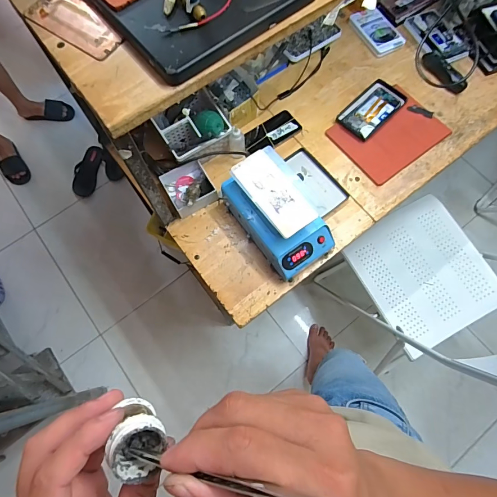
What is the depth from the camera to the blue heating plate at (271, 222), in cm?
75.5
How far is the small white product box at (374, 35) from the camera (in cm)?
95.1
